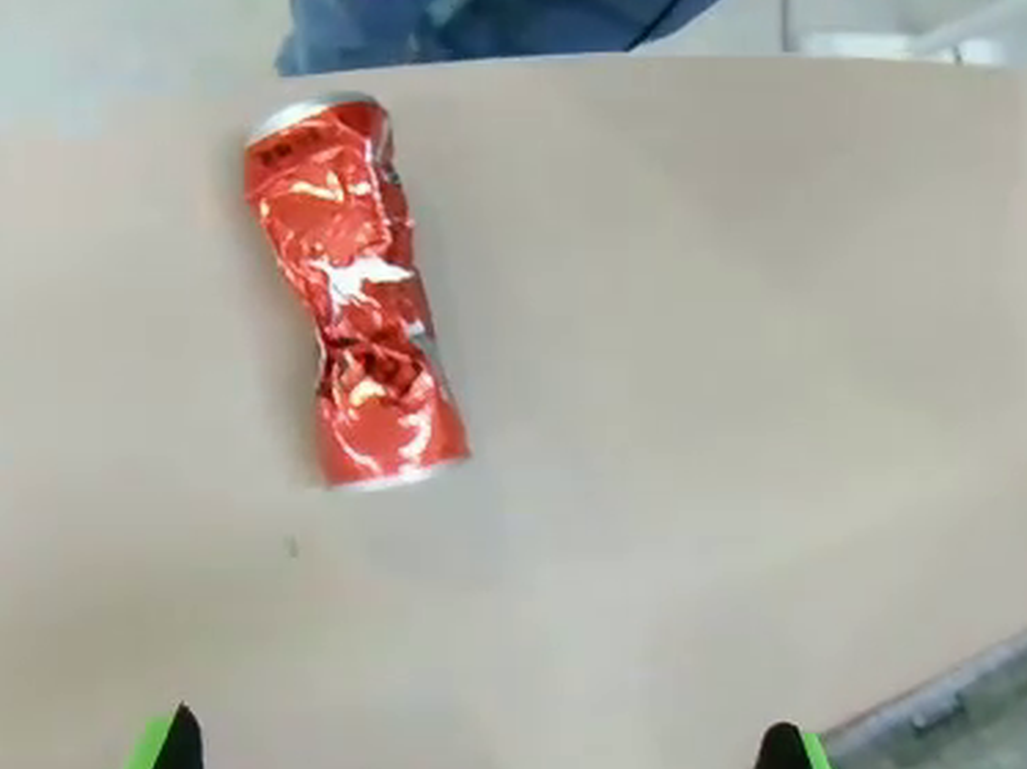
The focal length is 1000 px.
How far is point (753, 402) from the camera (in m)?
0.398
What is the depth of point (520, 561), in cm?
37.9
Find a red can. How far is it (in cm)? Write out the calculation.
Position in the image: (355, 295)
Edge pixels: (303, 105), (396, 481)
Apparent size = sqrt((396 - 303)^2 + (481 - 105)^2) = 387 px
Real size: about 12.8 cm
Distance from the camera = focal length * real size / apparent size = 1000 * 12.8 / 387 = 33.1 cm
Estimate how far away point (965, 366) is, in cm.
42.2
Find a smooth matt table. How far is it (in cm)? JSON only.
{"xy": [767, 435], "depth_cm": 39.9}
